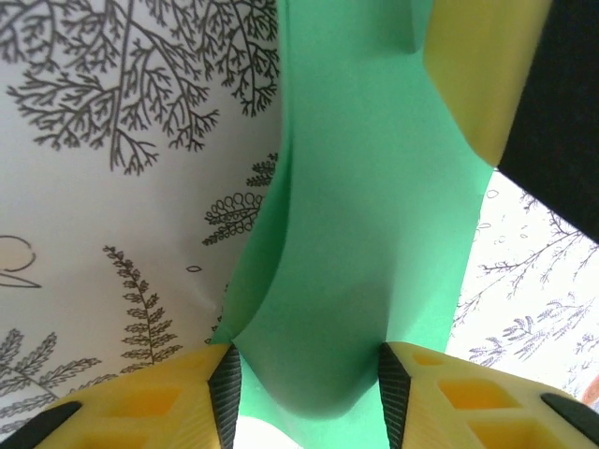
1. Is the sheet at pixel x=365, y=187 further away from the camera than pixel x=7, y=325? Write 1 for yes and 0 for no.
1
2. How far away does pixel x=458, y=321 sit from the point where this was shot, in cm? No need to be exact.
15 centimeters
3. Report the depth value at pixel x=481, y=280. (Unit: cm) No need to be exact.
14 centimeters
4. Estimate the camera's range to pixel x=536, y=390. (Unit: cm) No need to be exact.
6 centimeters
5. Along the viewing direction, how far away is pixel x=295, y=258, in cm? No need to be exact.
9 centimeters
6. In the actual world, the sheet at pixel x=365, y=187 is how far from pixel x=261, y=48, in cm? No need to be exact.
4 centimeters
